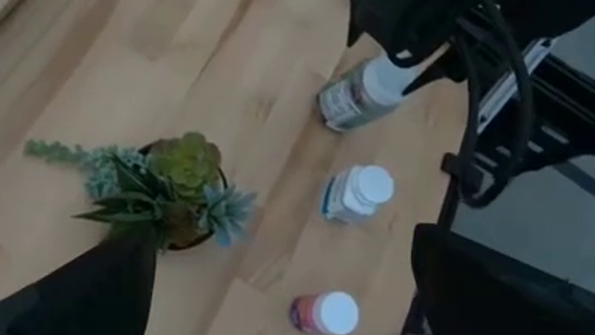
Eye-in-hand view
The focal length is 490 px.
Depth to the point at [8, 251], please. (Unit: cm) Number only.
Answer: 41.8
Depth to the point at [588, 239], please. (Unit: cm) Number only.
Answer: 187.7
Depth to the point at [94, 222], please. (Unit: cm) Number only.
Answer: 45.5
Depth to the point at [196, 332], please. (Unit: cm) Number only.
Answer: 46.7
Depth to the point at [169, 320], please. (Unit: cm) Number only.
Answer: 45.9
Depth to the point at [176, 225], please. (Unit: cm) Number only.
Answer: 39.5
